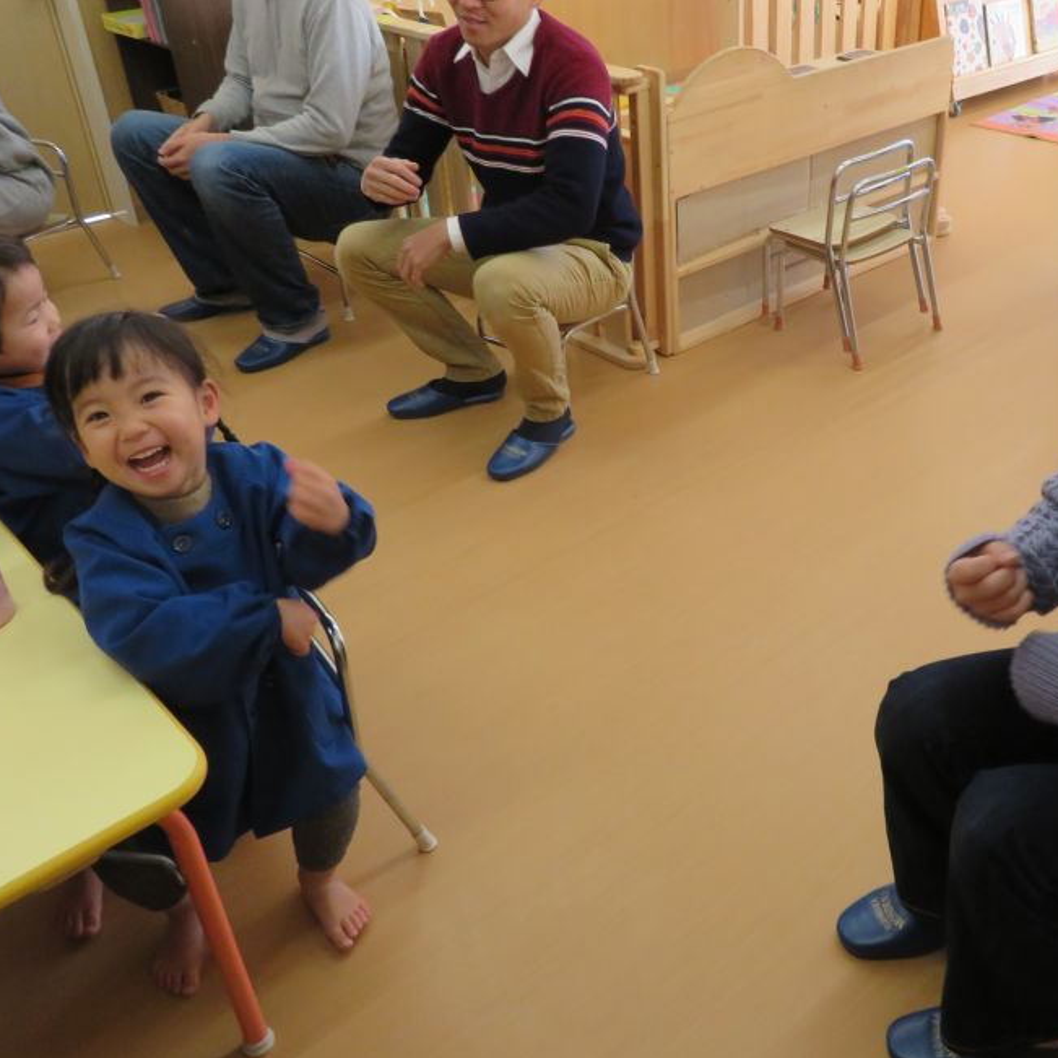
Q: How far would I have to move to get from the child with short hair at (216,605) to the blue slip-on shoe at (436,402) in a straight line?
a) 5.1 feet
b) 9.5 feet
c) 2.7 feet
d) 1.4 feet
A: a
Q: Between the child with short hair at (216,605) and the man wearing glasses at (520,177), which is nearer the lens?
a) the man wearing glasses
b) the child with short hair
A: b
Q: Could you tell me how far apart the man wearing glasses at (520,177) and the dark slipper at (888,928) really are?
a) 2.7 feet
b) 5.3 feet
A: b
